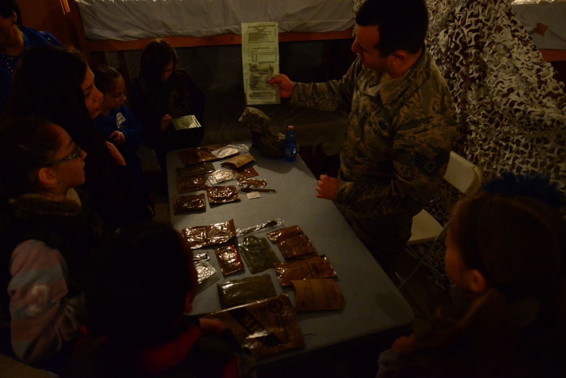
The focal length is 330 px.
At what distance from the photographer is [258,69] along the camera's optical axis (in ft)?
6.44

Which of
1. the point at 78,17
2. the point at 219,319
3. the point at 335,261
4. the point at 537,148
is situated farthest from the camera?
the point at 78,17

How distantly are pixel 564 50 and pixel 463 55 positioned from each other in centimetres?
167

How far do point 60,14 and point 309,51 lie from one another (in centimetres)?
270

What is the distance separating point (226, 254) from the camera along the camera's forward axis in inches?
57.5

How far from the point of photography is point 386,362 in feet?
3.57

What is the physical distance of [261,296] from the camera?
4.21 ft

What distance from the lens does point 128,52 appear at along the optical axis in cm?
354

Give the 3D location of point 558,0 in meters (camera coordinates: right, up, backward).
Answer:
(2.39, 1.63, -2.82)

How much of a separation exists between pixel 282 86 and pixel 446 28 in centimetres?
130

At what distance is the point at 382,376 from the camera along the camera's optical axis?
3.43ft

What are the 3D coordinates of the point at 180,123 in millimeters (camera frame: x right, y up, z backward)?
(-734, 469, -2328)

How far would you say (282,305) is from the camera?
48.3 inches

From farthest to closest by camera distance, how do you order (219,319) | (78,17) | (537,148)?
(78,17) → (537,148) → (219,319)

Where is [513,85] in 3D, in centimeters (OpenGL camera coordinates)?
(129, 58, -183)

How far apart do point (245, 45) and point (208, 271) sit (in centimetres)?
132

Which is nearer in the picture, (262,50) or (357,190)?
(357,190)

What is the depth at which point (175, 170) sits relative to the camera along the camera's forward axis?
82.2 inches

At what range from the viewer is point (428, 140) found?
4.26ft

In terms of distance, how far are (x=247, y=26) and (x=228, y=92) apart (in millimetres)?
2301

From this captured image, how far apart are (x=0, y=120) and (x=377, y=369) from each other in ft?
6.18

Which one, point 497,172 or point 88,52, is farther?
point 88,52
